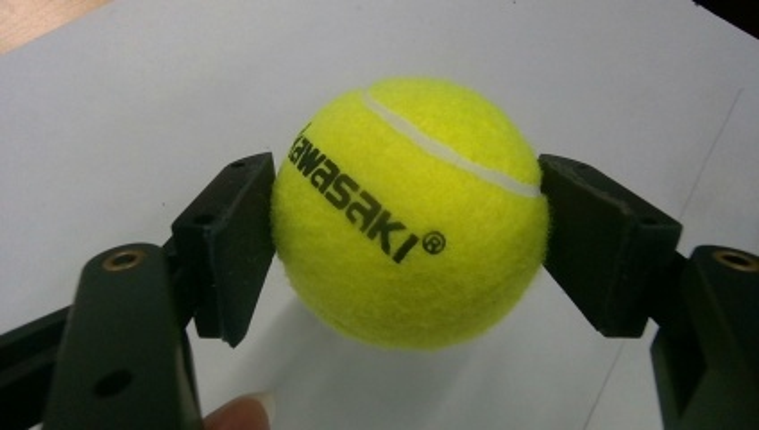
Grasp planning: width of the tennis ball at column 409, row 206?
A. 67 millimeters B. 42 millimeters
A
Give me the range from the camera to the tennis ball at column 409, row 206.
A. 82 millimeters B. 40 millimeters
A
